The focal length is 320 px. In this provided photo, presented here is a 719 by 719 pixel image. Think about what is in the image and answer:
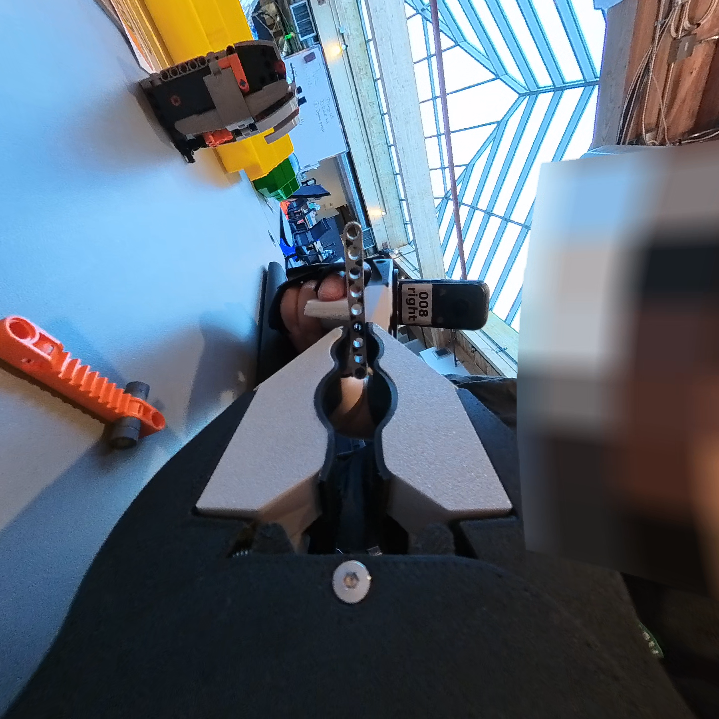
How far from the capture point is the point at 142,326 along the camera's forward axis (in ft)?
0.47

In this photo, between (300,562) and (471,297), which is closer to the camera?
(300,562)

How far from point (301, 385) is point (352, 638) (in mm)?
63

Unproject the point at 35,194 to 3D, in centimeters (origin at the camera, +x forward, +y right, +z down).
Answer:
(11.3, -11.4, -5.8)

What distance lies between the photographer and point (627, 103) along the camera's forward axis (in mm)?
1999

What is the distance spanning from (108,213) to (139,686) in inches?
7.10

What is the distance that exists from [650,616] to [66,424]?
35.0 centimetres

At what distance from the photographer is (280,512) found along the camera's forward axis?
2.60 inches

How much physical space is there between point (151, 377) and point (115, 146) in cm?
14.3

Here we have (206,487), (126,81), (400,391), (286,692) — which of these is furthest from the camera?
(126,81)

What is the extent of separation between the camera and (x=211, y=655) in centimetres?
4.3

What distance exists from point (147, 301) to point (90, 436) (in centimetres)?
7.9

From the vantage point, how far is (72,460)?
0.298 feet

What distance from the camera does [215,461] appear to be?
2.94 inches

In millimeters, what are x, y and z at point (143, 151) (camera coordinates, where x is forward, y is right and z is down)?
(215, -144, -140)

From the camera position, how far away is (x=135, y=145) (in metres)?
0.21

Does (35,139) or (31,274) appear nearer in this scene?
(31,274)

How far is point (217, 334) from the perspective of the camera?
222 millimetres

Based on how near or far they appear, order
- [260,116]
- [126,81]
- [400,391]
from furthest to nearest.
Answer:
[260,116], [126,81], [400,391]

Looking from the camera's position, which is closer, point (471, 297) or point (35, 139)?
point (35, 139)

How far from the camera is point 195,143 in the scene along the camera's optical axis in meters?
0.29

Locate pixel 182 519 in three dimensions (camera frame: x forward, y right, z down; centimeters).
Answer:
(6.3, -3.5, 3.1)

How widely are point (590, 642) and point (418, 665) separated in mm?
24
